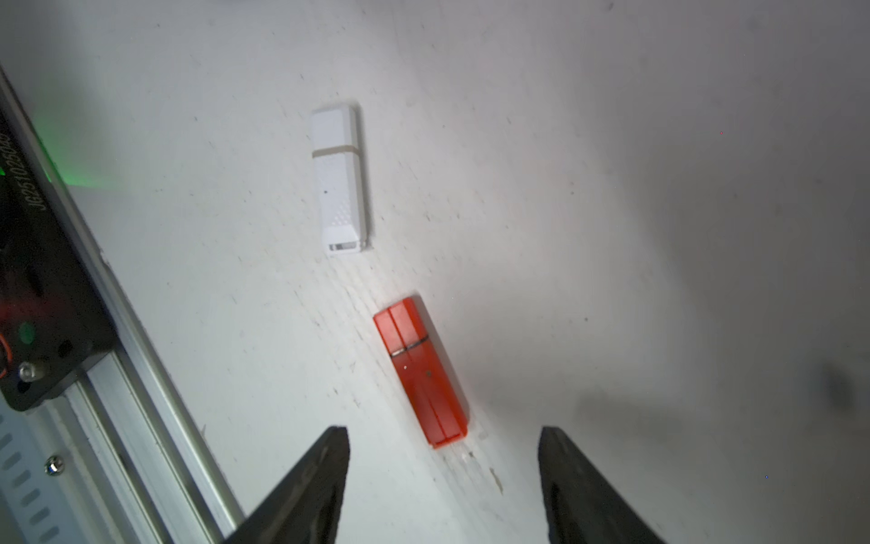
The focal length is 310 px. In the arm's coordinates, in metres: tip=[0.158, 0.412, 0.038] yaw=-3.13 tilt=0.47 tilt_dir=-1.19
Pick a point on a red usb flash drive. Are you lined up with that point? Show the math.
Red usb flash drive: at (421, 371)
Where the gripper would land: (446, 411)
Offset right in the image ≈ -0.010 m
Offset up in the image ≈ 0.014 m
Image right, in the arm's axes = (cos(yaw), sin(yaw)) = (cos(-3.13), sin(-3.13)) = (-1.000, -0.012)
Image up, in the arm's axes = (-sin(yaw), cos(yaw)) = (0.012, -1.000)
Move = offset right · image right + offset up · image up = -0.010 · (-1.000, -0.012) + 0.014 · (0.012, -1.000) = (0.010, -0.014) m
Target = tip + move = (0.158, 0.412) + (0.010, -0.014) = (0.168, 0.398) m
Distance to move = √(0.010² + (-0.014)²) = 0.017 m
Lined up (within 0.02 m)? 0.017 < 0.02, so yes
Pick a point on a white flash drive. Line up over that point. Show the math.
White flash drive: at (340, 178)
Where the gripper would land: (446, 411)
Offset right in the image ≈ -0.042 m
Offset up in the image ≈ 0.083 m
Image right, in the arm's axes = (cos(yaw), sin(yaw)) = (cos(-3.13), sin(-3.13)) = (-1.000, -0.012)
Image up, in the arm's axes = (-sin(yaw), cos(yaw)) = (0.012, -1.000)
Move = offset right · image right + offset up · image up = -0.042 · (-1.000, -0.012) + 0.083 · (0.012, -1.000) = (0.043, -0.082) m
Target = tip + move = (0.158, 0.412) + (0.043, -0.082) = (0.201, 0.330) m
Distance to move = √(0.043² + (-0.082)²) = 0.093 m
Lined up already (within 0.02 m)? 0.093 ≥ 0.02, so no
